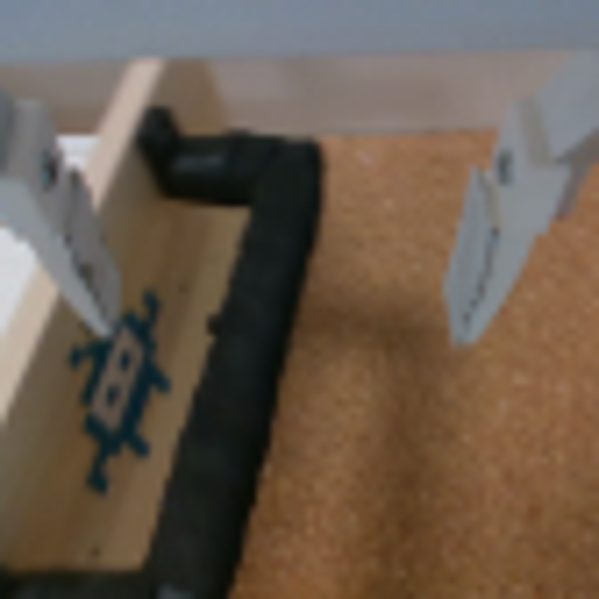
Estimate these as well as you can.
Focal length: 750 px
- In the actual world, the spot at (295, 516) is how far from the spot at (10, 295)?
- 186 millimeters
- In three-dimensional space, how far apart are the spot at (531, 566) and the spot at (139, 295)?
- 223 millimeters
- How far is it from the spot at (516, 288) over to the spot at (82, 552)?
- 277 millimeters
